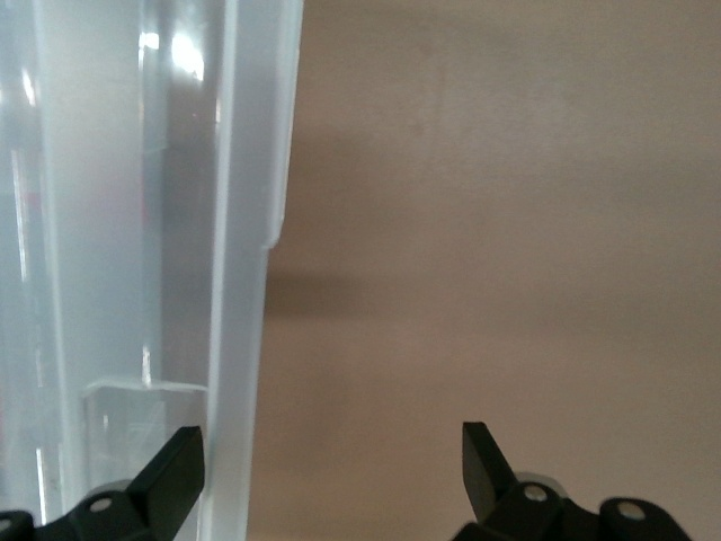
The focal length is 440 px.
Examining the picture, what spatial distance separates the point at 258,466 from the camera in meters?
0.345

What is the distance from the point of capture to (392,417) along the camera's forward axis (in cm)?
33.8

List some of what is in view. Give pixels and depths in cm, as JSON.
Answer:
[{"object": "box", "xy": [242, 225], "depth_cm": 15.3}]

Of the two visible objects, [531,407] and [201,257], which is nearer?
[201,257]

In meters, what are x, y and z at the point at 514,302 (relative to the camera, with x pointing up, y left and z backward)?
(-0.022, -0.109, -0.314)

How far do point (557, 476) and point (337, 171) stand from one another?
12.09 inches

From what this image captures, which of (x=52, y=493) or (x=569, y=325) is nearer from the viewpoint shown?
(x=52, y=493)

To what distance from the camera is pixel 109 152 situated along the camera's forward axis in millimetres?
208

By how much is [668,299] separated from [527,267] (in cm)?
11.3

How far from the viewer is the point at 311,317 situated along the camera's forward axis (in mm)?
309

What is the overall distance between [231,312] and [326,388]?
0.611 feet

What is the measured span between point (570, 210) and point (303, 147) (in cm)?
18.3

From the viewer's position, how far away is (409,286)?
306 mm

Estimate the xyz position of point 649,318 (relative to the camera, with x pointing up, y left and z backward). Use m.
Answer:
(-0.035, -0.214, -0.324)

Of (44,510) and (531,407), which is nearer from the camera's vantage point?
(44,510)

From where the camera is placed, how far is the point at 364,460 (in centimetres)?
34.9

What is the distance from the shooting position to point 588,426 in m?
0.351

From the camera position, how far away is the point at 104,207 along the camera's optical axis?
0.703 feet
